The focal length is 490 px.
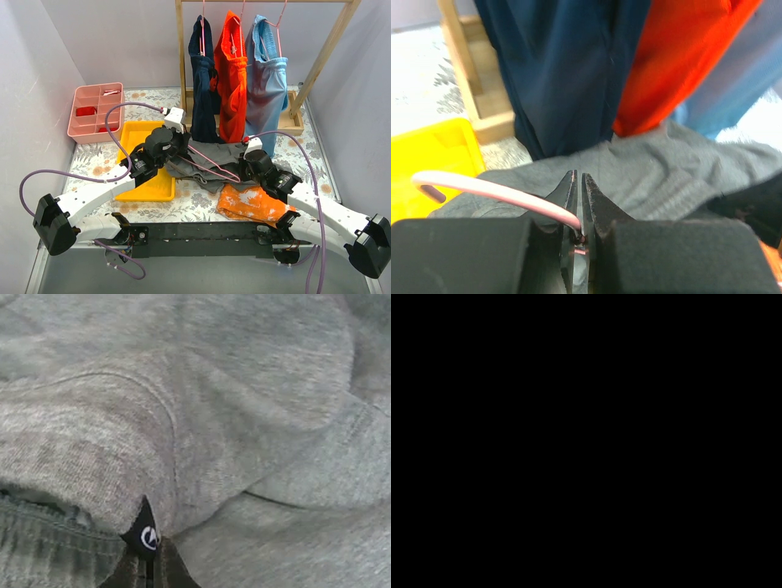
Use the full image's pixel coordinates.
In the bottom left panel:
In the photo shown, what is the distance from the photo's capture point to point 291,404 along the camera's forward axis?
16.8 centimetres

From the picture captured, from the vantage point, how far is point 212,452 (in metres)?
0.17

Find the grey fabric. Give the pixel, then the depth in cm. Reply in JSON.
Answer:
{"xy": [131, 382], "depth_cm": 15.5}

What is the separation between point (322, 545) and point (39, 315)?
14.7 cm

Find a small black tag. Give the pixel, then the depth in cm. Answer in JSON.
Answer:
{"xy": [145, 536], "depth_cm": 13.1}

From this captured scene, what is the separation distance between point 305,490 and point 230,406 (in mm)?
41

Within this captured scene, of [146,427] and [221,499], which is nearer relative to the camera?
[146,427]

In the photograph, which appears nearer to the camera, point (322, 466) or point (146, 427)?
point (146, 427)

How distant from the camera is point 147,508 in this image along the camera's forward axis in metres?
0.14

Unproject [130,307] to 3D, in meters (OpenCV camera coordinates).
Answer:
(-0.026, -0.052, 0.195)

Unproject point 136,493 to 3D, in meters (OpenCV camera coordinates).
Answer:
(-0.016, 0.014, 0.134)

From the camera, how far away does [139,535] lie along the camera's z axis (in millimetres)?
130

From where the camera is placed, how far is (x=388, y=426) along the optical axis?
17.4 cm

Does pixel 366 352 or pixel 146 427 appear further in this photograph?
pixel 366 352

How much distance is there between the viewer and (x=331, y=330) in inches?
6.52

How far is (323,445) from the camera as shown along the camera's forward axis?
17.5 centimetres

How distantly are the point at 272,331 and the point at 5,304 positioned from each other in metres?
0.12

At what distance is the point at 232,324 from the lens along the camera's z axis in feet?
0.56
